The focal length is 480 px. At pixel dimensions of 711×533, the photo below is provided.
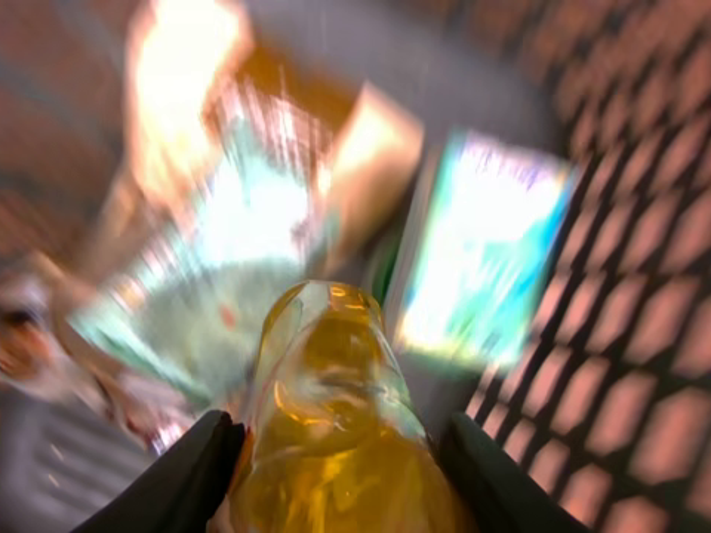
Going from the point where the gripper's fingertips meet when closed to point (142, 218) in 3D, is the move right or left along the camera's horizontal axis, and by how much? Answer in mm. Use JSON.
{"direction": "left", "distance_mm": 96}

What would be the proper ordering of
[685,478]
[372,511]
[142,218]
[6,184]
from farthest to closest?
[142,218], [6,184], [685,478], [372,511]

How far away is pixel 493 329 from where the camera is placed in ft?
0.568

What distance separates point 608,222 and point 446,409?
133 mm

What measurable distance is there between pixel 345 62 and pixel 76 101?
0.485ft

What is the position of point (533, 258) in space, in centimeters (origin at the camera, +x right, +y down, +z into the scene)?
(6.3, -0.3, 17.4)

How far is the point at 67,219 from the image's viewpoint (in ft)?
0.756

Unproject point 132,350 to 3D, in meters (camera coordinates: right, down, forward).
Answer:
(-0.094, 0.035, 0.197)

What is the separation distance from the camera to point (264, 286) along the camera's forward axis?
22.9 cm

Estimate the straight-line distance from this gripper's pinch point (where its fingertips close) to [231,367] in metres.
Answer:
0.138

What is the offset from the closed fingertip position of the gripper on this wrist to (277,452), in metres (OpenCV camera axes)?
(-0.008, -0.003, -0.015)

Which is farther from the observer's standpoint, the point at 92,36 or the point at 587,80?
the point at 587,80

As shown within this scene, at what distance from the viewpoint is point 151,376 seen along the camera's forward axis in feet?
0.675

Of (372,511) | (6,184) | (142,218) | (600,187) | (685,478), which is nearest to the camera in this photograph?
(372,511)

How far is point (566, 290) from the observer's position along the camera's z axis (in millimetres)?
233

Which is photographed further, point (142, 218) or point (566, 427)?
point (142, 218)

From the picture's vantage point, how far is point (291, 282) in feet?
0.771

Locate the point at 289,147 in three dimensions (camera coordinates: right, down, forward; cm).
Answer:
(-3.4, -6.2, 24.8)

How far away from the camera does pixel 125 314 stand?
194mm

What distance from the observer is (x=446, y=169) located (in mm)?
171

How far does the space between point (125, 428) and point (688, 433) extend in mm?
240

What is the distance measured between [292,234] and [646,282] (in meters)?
0.152

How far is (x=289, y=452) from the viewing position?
0.259 feet

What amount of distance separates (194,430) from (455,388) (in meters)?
0.221

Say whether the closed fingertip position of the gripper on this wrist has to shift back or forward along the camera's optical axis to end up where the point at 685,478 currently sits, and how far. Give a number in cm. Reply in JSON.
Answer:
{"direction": "forward", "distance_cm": 4.4}

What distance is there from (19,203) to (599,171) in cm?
27.4
